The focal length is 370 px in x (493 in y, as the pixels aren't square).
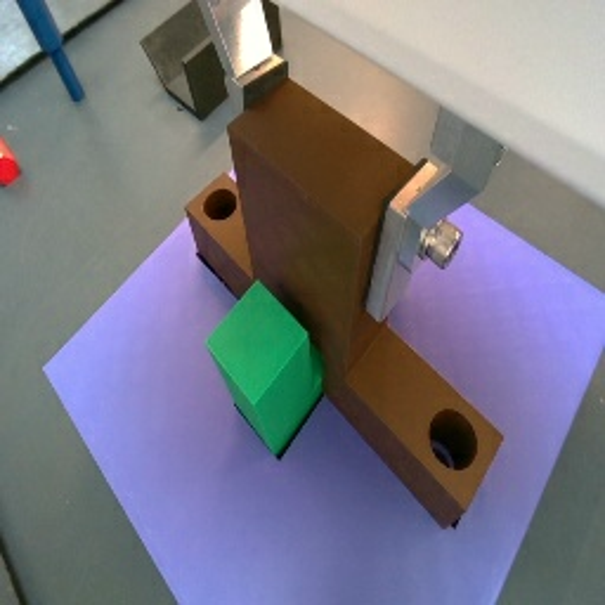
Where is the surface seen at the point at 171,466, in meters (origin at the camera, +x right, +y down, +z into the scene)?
(-0.062, 0.061, 0.185)

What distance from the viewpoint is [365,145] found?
0.132 metres

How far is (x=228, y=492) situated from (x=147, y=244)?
19.9 centimetres

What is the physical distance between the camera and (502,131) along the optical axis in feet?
0.202

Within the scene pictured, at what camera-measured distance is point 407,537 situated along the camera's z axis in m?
0.163

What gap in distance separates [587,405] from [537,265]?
0.079m

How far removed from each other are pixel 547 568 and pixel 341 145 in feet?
0.665

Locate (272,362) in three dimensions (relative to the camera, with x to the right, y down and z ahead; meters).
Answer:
(-0.009, 0.017, 0.142)

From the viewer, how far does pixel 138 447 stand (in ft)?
0.625

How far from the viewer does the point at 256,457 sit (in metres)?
0.184

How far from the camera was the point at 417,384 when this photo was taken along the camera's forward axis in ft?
0.568

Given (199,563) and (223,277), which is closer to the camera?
(199,563)

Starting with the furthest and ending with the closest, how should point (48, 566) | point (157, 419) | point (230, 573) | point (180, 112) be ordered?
1. point (180, 112)
2. point (48, 566)
3. point (157, 419)
4. point (230, 573)

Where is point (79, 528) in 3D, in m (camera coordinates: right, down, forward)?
(-0.135, 0.105, 0.229)

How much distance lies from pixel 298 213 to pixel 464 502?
11.0cm

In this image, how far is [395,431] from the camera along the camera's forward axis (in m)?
0.164

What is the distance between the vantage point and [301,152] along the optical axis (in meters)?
0.132

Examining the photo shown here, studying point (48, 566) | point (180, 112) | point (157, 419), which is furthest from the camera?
point (180, 112)

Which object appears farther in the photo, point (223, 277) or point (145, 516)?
point (223, 277)

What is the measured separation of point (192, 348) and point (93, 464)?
0.104 meters

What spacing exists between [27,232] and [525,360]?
0.398 meters

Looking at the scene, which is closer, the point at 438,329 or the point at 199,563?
the point at 199,563

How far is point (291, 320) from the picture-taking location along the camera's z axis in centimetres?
14.9
